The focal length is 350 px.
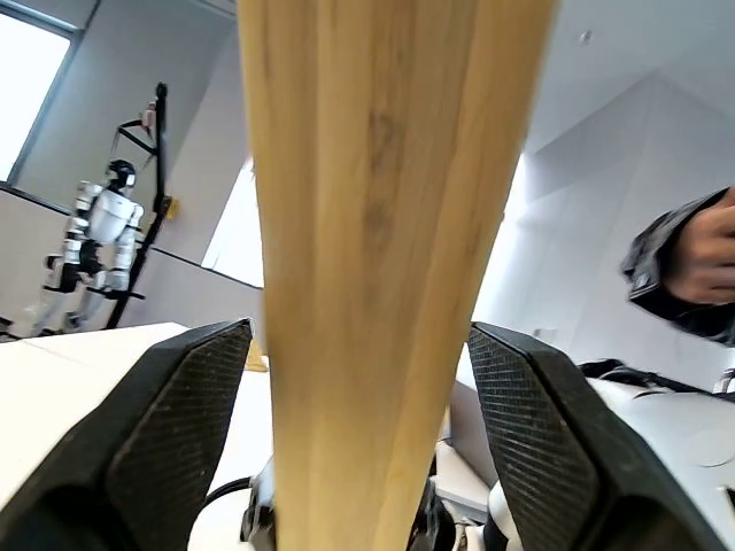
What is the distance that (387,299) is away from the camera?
7.3 centimetres

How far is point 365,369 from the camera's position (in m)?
0.082

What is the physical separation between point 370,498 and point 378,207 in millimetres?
84

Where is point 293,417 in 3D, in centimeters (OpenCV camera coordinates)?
(-1.9, 3.0, 9.0)

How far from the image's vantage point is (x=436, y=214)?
6.7cm

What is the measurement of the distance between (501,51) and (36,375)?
800 mm

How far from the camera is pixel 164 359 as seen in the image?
6.7 cm

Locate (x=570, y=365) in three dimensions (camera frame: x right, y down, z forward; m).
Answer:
(0.039, 0.013, 0.068)

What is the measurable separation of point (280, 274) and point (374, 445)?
0.051 m

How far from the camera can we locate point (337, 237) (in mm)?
69

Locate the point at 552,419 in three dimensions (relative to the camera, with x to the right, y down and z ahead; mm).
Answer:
(32, 20, 60)

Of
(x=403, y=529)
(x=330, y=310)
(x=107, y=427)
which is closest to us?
(x=107, y=427)

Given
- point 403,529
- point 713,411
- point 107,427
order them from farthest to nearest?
point 713,411
point 403,529
point 107,427

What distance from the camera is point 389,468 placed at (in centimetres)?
9.7

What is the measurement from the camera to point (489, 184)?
67 millimetres

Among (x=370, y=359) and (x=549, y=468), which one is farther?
(x=370, y=359)

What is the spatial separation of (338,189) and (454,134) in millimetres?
23

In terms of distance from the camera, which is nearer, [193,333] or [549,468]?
[549,468]

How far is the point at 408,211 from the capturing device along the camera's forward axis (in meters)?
0.066

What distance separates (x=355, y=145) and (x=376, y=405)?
59 mm

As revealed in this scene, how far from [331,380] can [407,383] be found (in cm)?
1.9

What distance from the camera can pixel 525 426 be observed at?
0.068 metres
